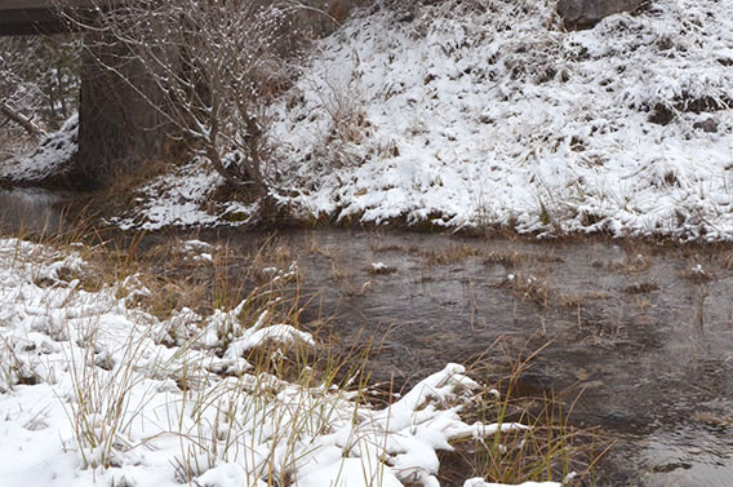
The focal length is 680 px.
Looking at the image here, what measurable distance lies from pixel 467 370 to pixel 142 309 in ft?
7.35

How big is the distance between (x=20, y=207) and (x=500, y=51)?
28.4 ft

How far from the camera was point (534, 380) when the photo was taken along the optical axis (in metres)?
3.79

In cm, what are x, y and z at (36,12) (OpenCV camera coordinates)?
(-596, -418, 1223)

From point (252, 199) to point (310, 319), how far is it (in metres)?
5.07

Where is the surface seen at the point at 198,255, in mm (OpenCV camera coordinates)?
(-1762, 120, 7138)

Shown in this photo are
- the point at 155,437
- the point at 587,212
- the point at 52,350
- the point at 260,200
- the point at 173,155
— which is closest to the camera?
the point at 155,437

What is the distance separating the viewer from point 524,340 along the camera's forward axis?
4441mm

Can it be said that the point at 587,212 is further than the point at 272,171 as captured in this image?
No

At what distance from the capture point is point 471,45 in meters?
11.2

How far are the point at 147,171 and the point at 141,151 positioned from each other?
53cm

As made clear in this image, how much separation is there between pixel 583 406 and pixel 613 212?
15.1ft

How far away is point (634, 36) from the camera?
9.91m

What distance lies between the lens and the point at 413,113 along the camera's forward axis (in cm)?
1047

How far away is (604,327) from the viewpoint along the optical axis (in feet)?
15.2

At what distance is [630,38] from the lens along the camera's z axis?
9918 millimetres

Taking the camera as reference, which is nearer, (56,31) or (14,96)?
(56,31)

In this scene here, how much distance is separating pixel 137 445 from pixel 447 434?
128 cm

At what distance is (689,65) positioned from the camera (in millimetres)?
9182

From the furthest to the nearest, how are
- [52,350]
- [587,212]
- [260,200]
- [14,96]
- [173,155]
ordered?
1. [14,96]
2. [173,155]
3. [260,200]
4. [587,212]
5. [52,350]

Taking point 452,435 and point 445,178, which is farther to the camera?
point 445,178

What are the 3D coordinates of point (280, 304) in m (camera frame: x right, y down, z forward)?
(-0.69, 0.48, 5.46)

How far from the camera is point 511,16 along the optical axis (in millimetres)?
11215
